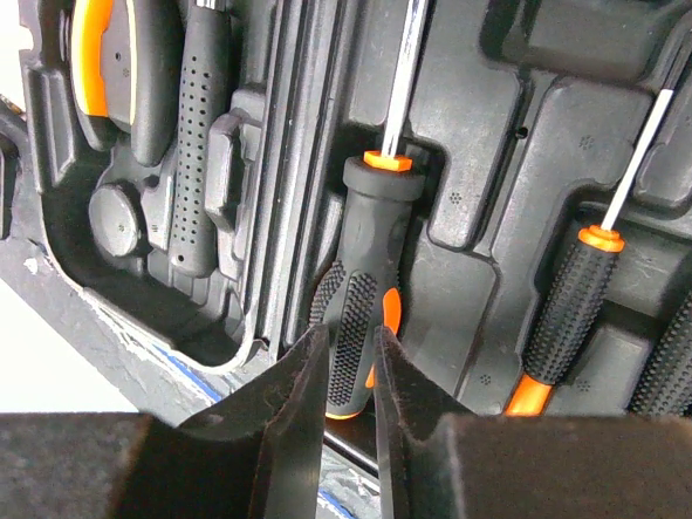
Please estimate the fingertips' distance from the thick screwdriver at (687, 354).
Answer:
Around 0.092 m to the thick screwdriver at (687, 354).
